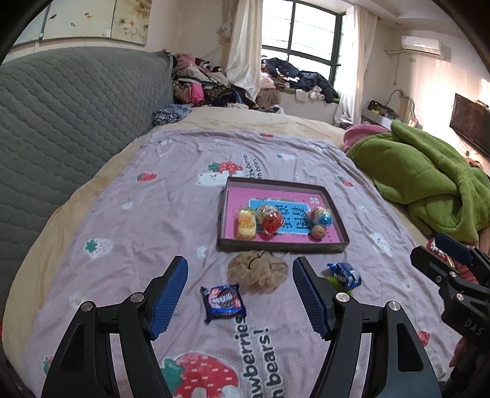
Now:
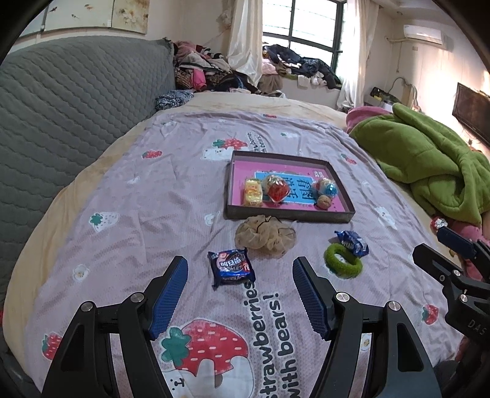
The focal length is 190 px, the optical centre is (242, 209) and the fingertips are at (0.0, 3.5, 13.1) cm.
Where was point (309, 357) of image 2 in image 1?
[296, 387]
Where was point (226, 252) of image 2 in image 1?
[218, 288]
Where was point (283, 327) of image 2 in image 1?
[272, 360]
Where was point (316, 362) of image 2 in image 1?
[303, 392]
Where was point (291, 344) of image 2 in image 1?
[279, 375]
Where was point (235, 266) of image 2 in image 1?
[226, 303]
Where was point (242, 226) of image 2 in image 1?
[235, 261]
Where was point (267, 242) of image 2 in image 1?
[259, 279]
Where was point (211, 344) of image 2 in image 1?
[204, 375]
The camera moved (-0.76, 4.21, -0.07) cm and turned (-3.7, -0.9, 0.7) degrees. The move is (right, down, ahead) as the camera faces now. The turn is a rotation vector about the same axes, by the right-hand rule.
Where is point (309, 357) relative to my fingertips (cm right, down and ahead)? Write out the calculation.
Match in image 1: (296, 387)
Lens distortion: too large to triangulate
Estimated depth ~ 18.7 cm
Right of the camera ~ 9.1 cm
Down from the camera ~ 20.0 cm
Offset = (right, down, depth) - fingertips = (9.1, 20.0, 18.7) - (0.0, 3.5, 13.1) = (9.1, 16.5, 5.6) cm
Between the fingers? no
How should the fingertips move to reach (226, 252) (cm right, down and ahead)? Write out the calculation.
Match in image 1: (218, 288)
Lens distortion: too large to triangulate
Estimated depth ~ 30.4 cm
Right of the camera = (x - centre x) * depth / focal length = (226 - 242) * 30.4 / 190 = -2.6 cm
Down from the camera = (y - centre y) * depth / focal length = (252 - 209) * 30.4 / 190 = 6.9 cm
Offset = (right, down, depth) - fingertips = (-2.6, 6.9, 30.4) - (0.0, 3.5, 13.1) = (-2.6, 3.4, 17.3) cm
Between the fingers? no
